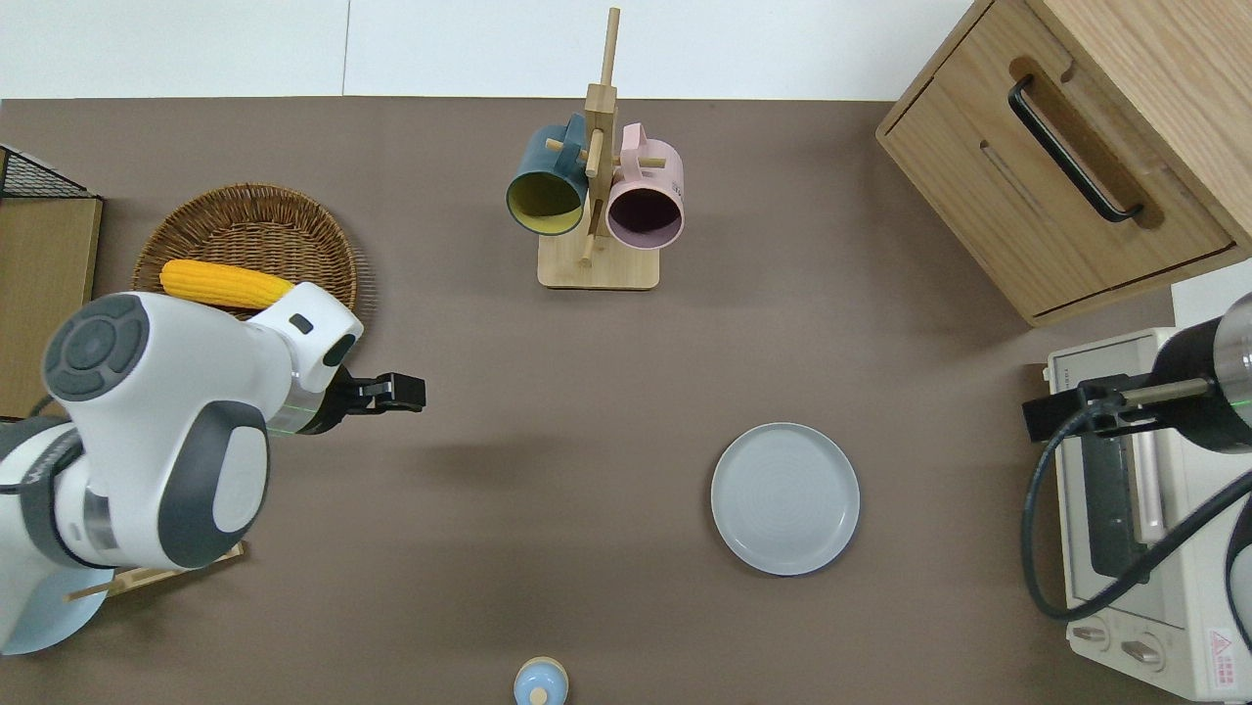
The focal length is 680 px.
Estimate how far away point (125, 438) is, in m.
0.398
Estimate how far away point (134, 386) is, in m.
0.392
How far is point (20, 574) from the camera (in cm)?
43.1
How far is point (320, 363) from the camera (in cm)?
53.4
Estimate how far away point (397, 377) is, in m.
0.634
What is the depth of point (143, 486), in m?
0.404
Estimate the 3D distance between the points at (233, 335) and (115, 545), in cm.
14.4
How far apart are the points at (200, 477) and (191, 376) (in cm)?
6.2
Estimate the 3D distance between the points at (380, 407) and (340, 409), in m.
0.064
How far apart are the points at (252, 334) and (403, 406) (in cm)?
20.2
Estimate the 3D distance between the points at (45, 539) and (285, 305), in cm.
21.7
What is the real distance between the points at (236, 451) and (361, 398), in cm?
18.8
